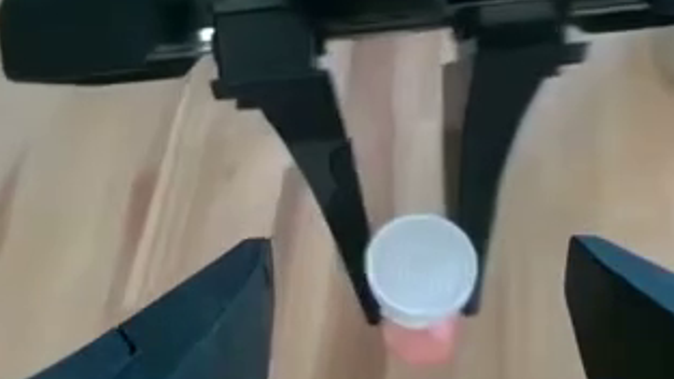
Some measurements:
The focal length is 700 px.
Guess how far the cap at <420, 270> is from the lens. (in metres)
about 0.166 m
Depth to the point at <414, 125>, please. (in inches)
about 19.7 in
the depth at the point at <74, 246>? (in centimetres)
about 48.3 cm
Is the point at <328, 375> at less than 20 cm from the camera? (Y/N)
N
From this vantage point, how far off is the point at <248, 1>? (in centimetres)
about 16.6 cm
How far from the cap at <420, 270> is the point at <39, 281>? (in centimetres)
about 38.0 cm
